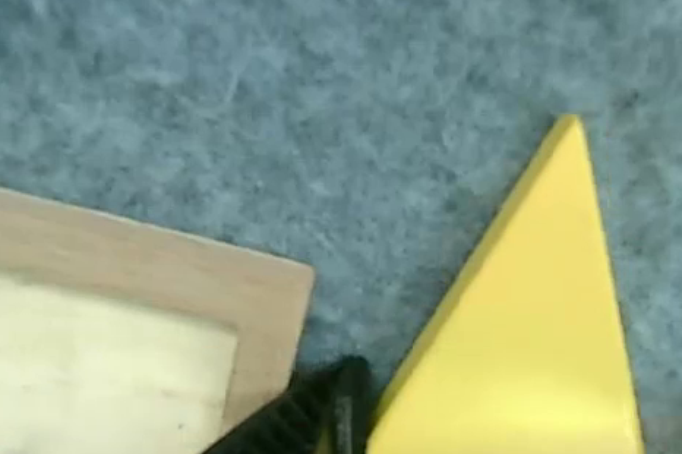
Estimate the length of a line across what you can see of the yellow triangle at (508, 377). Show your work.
Physical size: about 4.0 cm
Edge pixels: (380, 401), (625, 357)
Size in pixels = sqrt((625 - 380)^2 + (401 - 357)^2) = 249 px
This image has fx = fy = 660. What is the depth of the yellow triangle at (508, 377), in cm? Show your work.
Distance = focal length * physical size / size in pixels = 660 * 4.0 / 249 = 10.6 cm
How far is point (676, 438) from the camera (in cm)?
12.1
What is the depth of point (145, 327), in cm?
11.2
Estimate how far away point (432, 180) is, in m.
0.10
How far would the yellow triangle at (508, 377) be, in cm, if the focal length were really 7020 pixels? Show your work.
Distance = focal length * physical size / size in pixels = 7020 * 4.0 / 249 = 112.8 cm
